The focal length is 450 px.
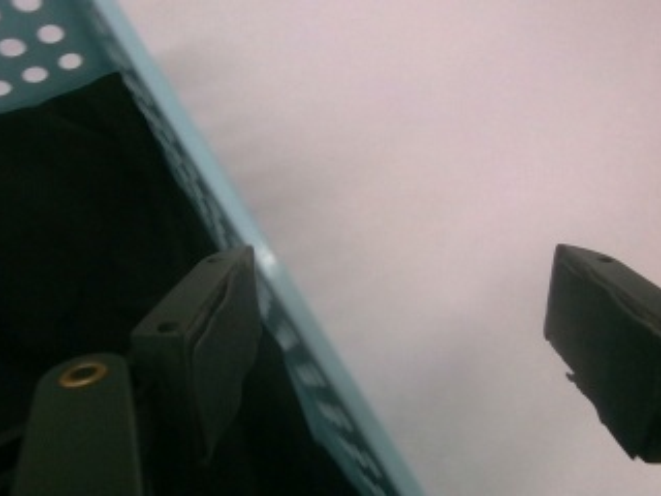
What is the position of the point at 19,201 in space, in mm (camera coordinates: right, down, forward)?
(-129, -19, 194)

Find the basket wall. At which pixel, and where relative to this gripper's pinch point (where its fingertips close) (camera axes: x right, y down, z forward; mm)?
(232,218), offset (-44, -16, 13)

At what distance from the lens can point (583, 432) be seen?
0.212 metres

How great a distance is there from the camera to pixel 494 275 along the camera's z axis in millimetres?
226

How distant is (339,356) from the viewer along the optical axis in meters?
0.207

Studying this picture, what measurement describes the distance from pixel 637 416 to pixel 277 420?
14.5 centimetres

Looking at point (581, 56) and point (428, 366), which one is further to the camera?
point (581, 56)

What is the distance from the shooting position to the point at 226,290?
8.4 cm

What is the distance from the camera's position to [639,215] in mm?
246

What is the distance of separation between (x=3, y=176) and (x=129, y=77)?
0.244ft

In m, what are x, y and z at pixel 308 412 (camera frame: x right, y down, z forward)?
(-0.009, 0.067, 0.183)

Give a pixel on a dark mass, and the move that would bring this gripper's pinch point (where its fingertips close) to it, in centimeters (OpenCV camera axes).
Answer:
[46,226], offset (-13.5, -1.7, 8.1)

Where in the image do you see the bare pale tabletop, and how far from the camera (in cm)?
(498,133), 24.7 cm

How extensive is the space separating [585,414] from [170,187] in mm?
227

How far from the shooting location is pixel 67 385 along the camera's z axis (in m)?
0.063

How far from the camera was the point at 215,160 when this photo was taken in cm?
22.2

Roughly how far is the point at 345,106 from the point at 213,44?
0.247 ft

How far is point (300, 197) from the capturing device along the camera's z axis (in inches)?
8.76
